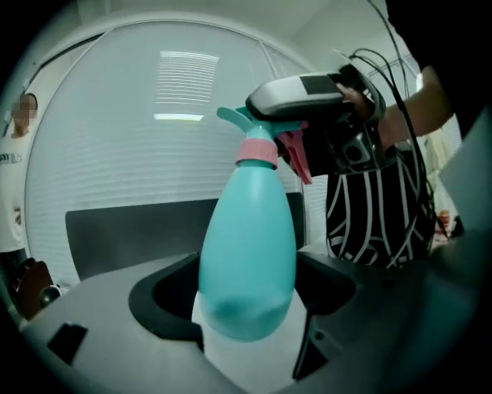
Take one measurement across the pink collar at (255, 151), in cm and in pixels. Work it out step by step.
True span ≈ 3.1 cm
Endpoints: (239, 150), (277, 154)
Span in pixels = √((277 - 239)² + (154 - 150)²) = 38 px
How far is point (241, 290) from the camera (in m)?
0.063
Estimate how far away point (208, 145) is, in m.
0.356
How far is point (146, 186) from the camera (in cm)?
26.4
